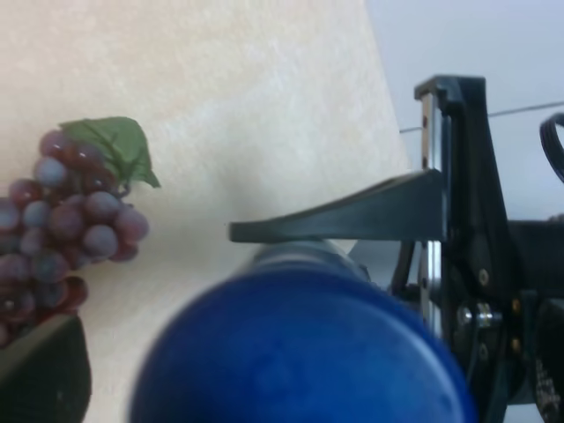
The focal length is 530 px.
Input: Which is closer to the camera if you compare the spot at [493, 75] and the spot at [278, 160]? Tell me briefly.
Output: Should be the spot at [278, 160].
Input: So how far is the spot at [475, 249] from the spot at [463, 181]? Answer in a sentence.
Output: It comes to 0.9 in.
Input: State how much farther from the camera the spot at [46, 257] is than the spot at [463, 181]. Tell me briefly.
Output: Approximately 3.1 in.
